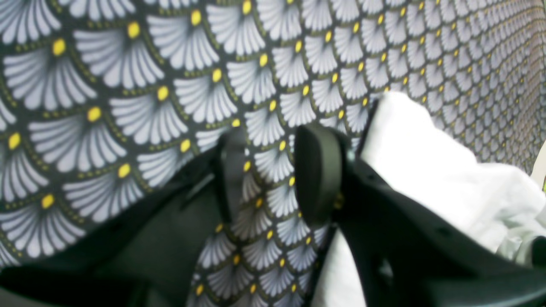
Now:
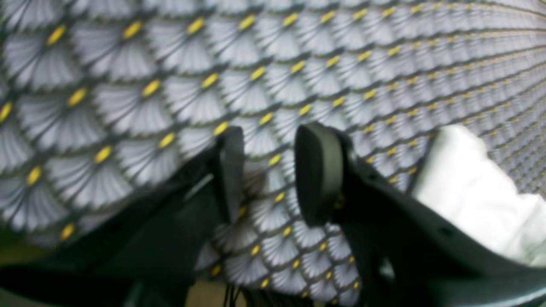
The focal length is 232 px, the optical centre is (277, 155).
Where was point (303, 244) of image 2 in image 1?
[207, 262]
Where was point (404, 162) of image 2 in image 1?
hidden
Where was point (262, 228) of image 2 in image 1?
hidden
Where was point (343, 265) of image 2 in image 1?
[272, 271]
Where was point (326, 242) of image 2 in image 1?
[242, 252]
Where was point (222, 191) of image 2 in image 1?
on the gripper
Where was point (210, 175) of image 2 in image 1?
on the gripper
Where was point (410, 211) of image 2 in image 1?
on the gripper
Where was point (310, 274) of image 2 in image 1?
[227, 292]
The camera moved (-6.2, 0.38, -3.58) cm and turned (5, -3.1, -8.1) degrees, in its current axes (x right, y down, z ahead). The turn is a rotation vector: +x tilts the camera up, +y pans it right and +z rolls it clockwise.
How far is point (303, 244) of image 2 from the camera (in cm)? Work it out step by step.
Match in image 1: (207, 262)
Lens distortion: small
With the camera's turn undone = (207, 262) rotated by (-5, 3.1, 8.1) degrees = (202, 275)
Parallax in x = 202 − 303 = -101 px
Pixels from centre = 202 − 277 = -75 px
Depth = (focal length × move right − pixels from centre × move ahead) ÷ parallax = (232 × (-6.2) − (-75) × (-3.58)) ÷ (-101) = (-1438.4 − 268.5) ÷ (-101) = -1706.9 ÷ (-101) = 16.9 cm
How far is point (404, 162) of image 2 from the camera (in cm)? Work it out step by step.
Match in image 1: hidden, so can't triangulate
Estimated depth ≈ 20.5 cm
